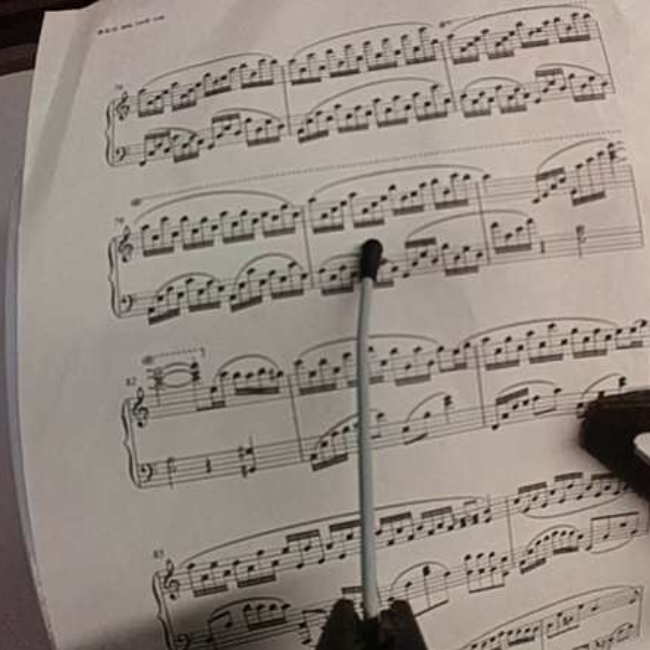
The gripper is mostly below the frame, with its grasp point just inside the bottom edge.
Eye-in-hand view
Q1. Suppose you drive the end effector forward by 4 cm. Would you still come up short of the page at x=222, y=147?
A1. Yes.

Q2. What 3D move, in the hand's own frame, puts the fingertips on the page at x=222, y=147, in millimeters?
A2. Left 43 mm / up 91 mm / forward 80 mm.

